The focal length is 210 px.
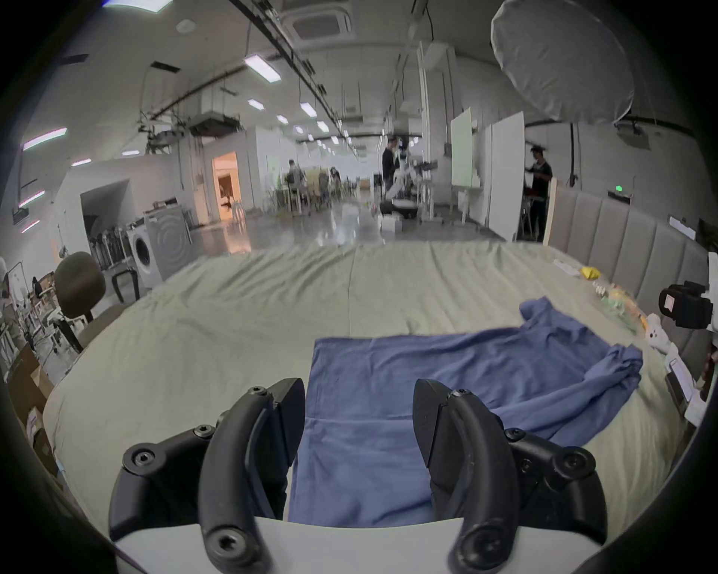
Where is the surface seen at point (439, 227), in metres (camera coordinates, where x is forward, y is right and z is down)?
(3.289, 1.323, -0.998)

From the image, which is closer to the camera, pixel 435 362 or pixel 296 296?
pixel 435 362

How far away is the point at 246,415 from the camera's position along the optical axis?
0.06 meters

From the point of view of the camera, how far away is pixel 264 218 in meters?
5.24

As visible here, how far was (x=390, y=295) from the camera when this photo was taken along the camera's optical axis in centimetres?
52.4

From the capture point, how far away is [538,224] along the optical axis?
9.734ft

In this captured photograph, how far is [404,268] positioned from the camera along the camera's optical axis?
26.24 inches

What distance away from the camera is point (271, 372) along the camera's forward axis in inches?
12.42

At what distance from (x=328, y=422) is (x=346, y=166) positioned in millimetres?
7319

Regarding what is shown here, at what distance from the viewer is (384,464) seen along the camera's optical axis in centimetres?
18.8

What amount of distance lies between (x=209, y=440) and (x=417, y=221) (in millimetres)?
4011

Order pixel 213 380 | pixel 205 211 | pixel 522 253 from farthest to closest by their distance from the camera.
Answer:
1. pixel 205 211
2. pixel 522 253
3. pixel 213 380

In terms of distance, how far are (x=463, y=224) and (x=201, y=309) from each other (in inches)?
155.40

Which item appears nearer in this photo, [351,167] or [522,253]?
[522,253]

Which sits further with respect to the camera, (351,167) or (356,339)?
(351,167)

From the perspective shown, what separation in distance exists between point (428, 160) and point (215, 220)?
693.2 cm

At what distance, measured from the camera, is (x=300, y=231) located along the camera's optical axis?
11.798 feet

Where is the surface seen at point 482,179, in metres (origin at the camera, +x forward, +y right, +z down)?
(3.005, 2.137, -1.881)

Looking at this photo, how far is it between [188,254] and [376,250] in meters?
2.42

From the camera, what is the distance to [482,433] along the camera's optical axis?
52mm

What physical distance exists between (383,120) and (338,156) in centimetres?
204.4

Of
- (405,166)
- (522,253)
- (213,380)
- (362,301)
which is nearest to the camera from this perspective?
(213,380)

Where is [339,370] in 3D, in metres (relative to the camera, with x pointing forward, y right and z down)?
(0.316, -0.031, 0.130)
